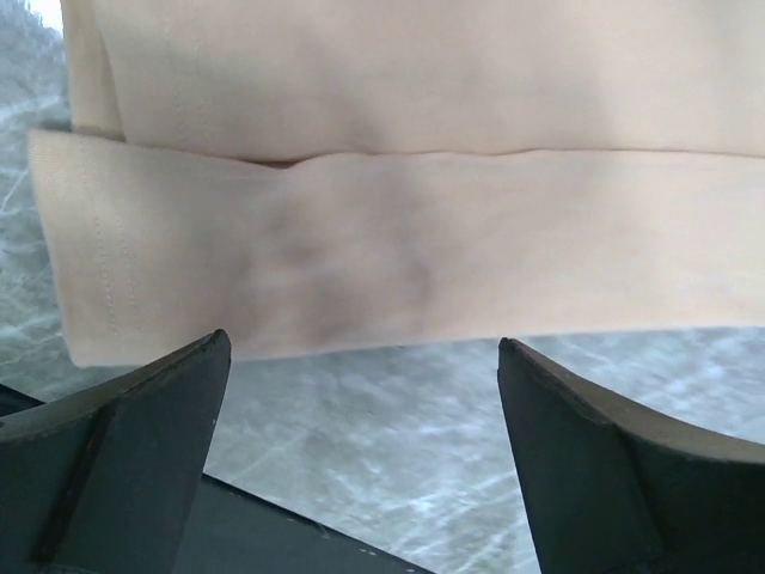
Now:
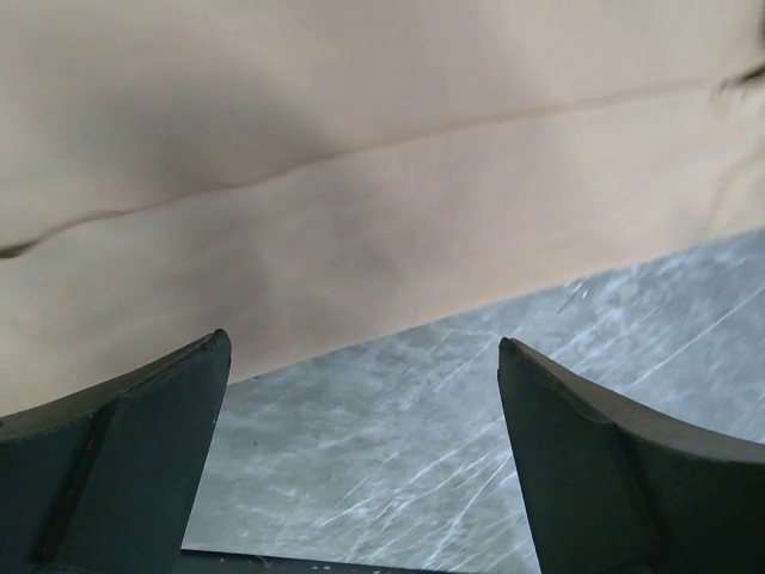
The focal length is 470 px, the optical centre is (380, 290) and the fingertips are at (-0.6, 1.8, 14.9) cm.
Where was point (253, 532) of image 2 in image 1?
[328, 500]
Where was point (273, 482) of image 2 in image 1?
[365, 455]
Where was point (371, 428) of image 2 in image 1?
[469, 425]
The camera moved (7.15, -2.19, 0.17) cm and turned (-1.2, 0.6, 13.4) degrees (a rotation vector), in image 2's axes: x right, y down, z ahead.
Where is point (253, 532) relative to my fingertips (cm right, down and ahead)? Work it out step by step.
Match in image 1: (328, 500)
Lens distortion: small
Without the rotation = (328, 500) rotated by (1.2, -0.6, -13.4) degrees = (372, 495)
Shift in x = 372 − 253 = 119 px
Pixels from centre = 372 − 380 = -8 px
Depth = (focal length × move right − pixels from centre × move ahead) / shift = (470 × 7.15 − (-8) × 0.17) / 119 = (3360.5 − (-1.36)) / 119 = 3361.86 / 119 = 28.3 cm
Right of the camera ≈ -7.7 cm
Down from the camera ≈ 14.8 cm
Offset = (right, down, depth) − fingertips = (-7.7, 14.8, 28.3) − (-0.6, 1.8, 14.9) = (-7.1, 13.0, 13.4) cm
Between the fingers? no
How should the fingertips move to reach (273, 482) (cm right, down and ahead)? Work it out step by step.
Match in image 1: (365, 455)
Lens distortion: small
Without the rotation = (365, 455) rotated by (1.2, -0.6, -13.4) degrees = (397, 444)
Shift in x = 397 − 273 = 124 px
Pixels from centre = 397 − 380 = 17 px
Depth = (focal length × move right − pixels from centre × move ahead) / shift = (470 × 7.15 − 17 × 0.17) / 124 = (3360.5 − 2.89) / 124 = 3357.61 / 124 = 27.1 cm
Right of the camera ≈ -6.3 cm
Down from the camera ≈ 11.2 cm
Offset = (right, down, depth) − fingertips = (-6.3, 11.2, 27.1) − (-0.6, 1.8, 14.9) = (-5.7, 9.4, 12.2) cm
Between the fingers? no
